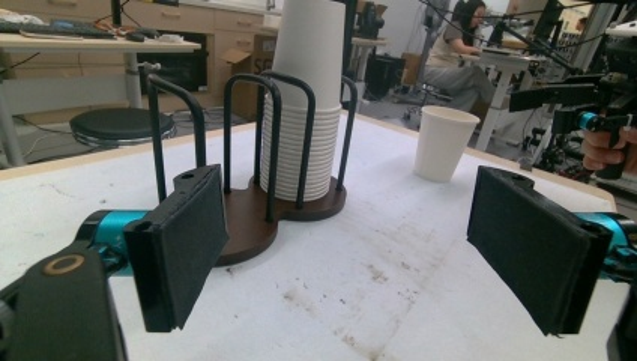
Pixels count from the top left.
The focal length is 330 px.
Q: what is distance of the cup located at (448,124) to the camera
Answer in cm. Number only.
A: 41.2
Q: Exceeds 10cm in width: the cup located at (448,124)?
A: nope
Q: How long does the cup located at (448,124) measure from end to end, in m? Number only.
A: 0.106
